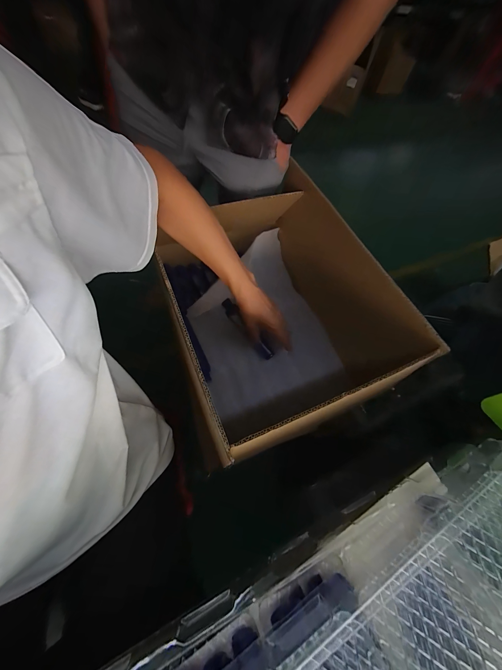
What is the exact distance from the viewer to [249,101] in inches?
18.41

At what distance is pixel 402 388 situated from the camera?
0.73 m

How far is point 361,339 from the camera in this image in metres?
0.56

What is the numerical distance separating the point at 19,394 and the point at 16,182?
0.602 ft

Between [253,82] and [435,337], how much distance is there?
519 mm

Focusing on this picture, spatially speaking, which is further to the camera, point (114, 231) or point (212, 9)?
point (212, 9)

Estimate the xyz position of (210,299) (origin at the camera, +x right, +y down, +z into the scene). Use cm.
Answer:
(-9.8, -8.4, 61.4)

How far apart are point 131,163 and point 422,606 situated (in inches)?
20.19

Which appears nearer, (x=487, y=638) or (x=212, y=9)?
(x=487, y=638)

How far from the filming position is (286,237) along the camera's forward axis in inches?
27.82

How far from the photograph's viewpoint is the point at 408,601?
0.22 meters

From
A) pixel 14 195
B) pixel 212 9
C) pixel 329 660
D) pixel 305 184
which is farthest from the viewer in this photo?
pixel 305 184

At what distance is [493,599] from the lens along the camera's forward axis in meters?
0.23

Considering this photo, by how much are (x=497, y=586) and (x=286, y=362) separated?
446mm

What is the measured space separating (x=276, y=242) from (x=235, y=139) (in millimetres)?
263

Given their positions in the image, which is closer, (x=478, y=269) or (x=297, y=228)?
(x=297, y=228)

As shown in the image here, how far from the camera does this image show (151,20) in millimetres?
440

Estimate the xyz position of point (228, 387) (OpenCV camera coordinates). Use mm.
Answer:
(-51, 119, 584)

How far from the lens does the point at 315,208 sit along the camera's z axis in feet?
1.88

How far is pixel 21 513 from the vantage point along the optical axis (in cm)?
27.1

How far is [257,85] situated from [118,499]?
27.55 inches

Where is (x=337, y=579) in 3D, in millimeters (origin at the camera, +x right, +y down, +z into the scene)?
(90, 256, 268)

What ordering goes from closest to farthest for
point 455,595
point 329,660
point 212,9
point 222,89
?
point 329,660
point 455,595
point 212,9
point 222,89
